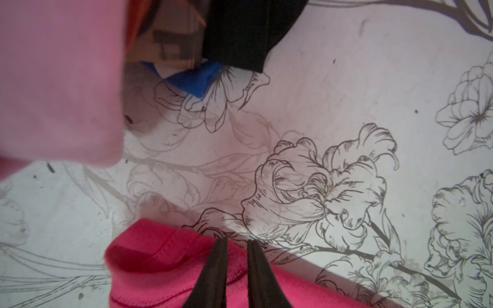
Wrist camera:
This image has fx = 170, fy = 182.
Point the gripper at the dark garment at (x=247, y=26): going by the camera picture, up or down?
up
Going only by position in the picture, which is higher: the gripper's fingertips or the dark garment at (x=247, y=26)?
the dark garment at (x=247, y=26)
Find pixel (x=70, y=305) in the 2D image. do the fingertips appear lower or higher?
higher
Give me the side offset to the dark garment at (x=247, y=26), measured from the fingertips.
right 0.3 centimetres
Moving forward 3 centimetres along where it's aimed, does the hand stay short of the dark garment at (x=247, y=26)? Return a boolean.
false
